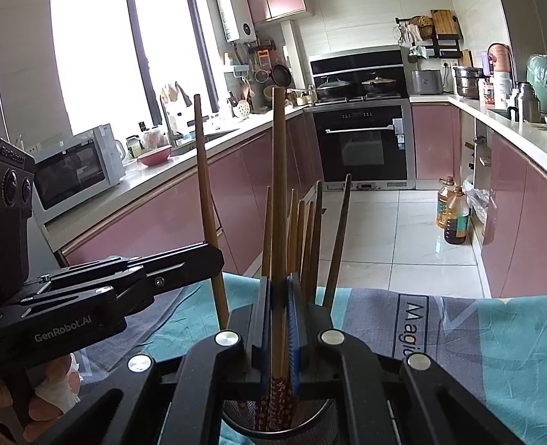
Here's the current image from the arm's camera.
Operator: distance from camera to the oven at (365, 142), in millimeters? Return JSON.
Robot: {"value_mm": 2162}
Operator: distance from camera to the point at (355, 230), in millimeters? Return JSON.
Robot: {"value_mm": 1870}
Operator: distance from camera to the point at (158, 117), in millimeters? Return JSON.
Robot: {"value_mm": 1717}
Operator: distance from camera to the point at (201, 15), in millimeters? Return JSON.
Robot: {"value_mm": 1914}
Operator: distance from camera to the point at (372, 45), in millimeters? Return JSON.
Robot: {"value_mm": 2148}
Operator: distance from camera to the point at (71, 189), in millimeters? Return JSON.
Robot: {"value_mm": 804}
